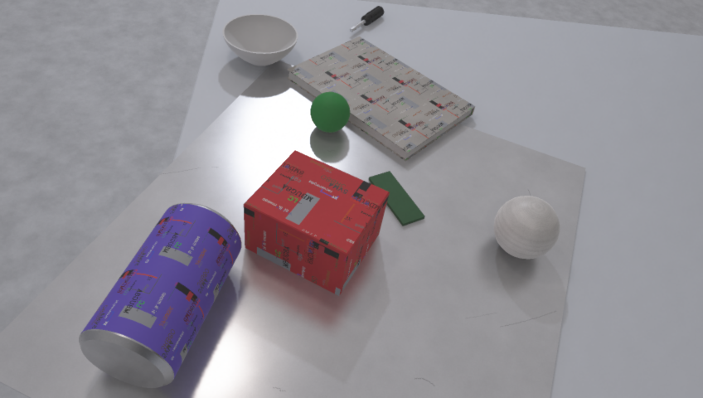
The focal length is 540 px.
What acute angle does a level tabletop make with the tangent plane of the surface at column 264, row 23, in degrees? ~61°
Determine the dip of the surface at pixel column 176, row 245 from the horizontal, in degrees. ~4°
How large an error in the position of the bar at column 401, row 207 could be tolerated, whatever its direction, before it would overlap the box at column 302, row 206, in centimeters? ~2.6 cm
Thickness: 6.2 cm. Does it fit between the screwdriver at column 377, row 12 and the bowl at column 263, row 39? Yes
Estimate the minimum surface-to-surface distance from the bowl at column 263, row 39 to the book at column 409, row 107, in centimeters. ~1.5 cm
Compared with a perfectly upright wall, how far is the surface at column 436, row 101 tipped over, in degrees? ~90°
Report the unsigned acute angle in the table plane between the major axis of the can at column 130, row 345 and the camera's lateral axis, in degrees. ~75°
